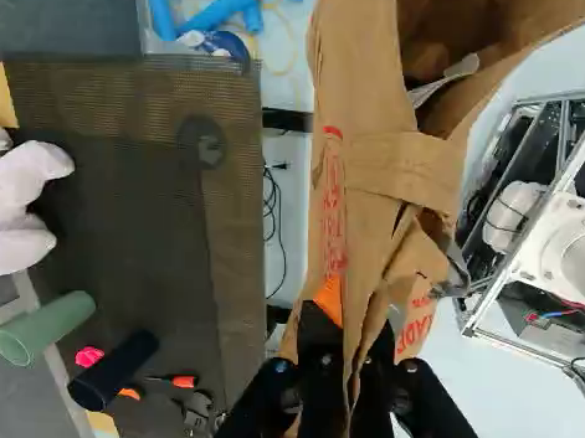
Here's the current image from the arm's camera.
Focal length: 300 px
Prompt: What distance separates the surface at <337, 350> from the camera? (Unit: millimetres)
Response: 122

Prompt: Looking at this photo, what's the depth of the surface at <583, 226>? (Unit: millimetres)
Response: 451

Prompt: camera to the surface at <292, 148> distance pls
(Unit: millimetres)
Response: 1169

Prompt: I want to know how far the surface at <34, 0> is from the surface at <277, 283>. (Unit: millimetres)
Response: 1142

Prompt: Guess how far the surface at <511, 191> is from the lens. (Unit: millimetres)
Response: 588

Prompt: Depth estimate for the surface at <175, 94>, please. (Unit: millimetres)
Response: 546

